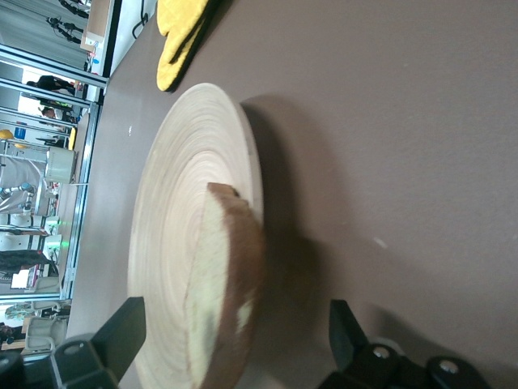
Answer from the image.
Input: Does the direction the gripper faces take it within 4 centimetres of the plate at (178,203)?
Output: No.
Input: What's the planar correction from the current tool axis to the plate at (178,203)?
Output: Left: 8.3 centimetres; up: 2.8 centimetres.
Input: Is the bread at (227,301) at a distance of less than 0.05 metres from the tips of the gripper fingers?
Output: Yes.
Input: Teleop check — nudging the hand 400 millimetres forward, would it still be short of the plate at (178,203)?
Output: No.
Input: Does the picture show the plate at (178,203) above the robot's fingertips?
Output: Yes.
